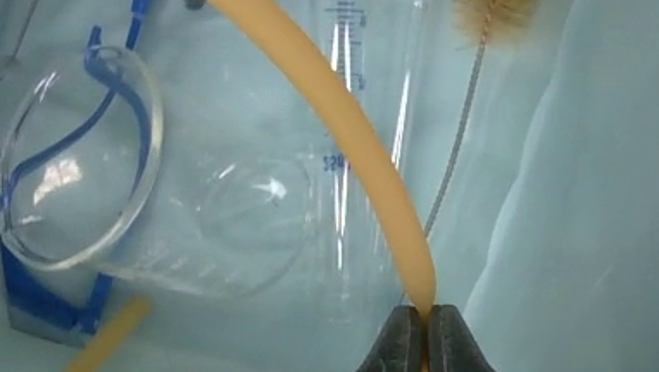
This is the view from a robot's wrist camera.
**how far away is point (102,298) from the camera in this shot
No need to be exact.**
The distance from the camera to point (102,298) is 10 in.

**camera to point (326,278) distance pls
No need to be exact.**
The camera's distance to point (326,278) comes out to 11 in.

**Work out whether point (219,248) or point (559,348) is the more distant one.**
For point (219,248) versus point (559,348), the deeper object is point (219,248).

**camera to point (333,204) distance pls
No need to be exact.**
The scene depth at point (333,204) is 10 in.

